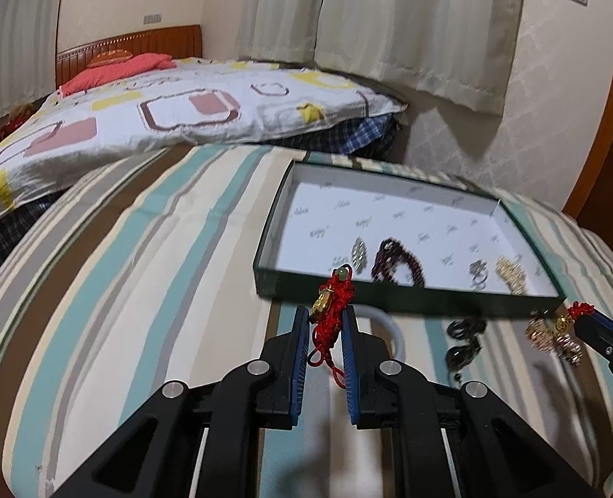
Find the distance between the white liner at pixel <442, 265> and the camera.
28.0 centimeters
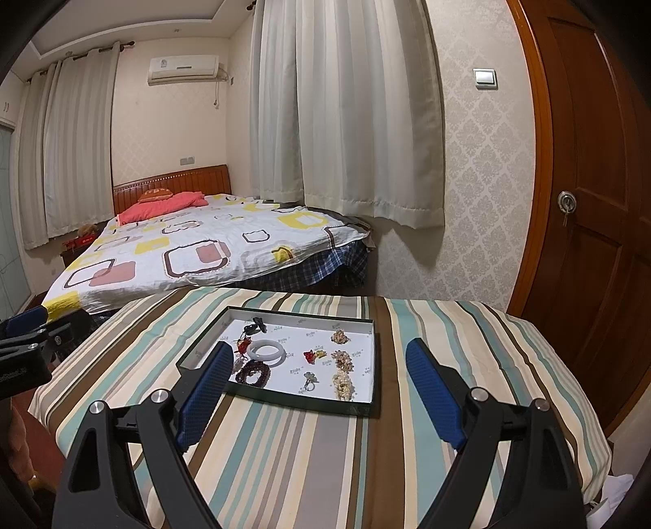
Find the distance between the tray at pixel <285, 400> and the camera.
33.6 centimeters
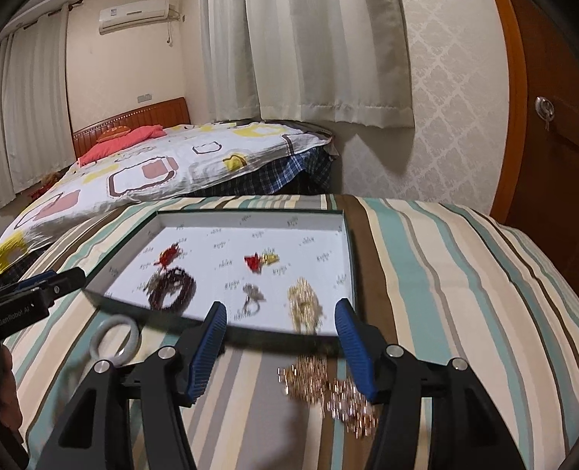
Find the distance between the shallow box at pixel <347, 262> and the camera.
26.3 centimeters
